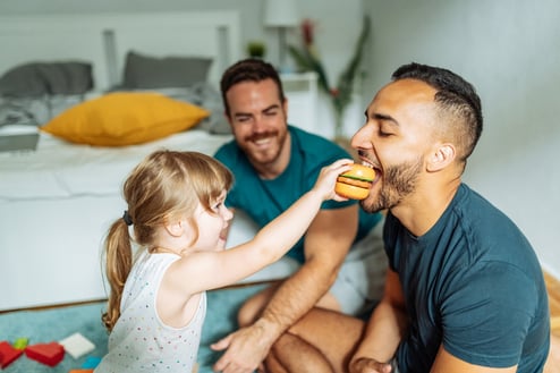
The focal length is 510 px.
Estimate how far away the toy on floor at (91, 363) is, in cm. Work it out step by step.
Opposite edges: (81, 366), (101, 357)
Actual span ≈ 7.3 cm
Span in pixels = √((101 − 81)² + (366 − 357)²) = 22 px
Distance = focal length × actual span ÷ span in pixels = 510 × 7.3 ÷ 22 = 169.2 cm
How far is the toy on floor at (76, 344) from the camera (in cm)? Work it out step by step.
Opposite edges: (58, 341), (95, 347)
Actual span ≈ 13.6 cm
Span in pixels = √((95 − 58)² + (347 − 341)²) = 37 px
Distance = focal length × actual span ÷ span in pixels = 510 × 13.6 ÷ 37 = 187.5 cm
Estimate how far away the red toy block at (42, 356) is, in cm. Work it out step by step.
Opposite edges: (26, 346), (62, 360)
Actual span ≈ 13.5 cm
Span in pixels = √((62 − 26)² + (360 − 346)²) = 39 px
Distance = focal length × actual span ÷ span in pixels = 510 × 13.5 ÷ 39 = 176.5 cm
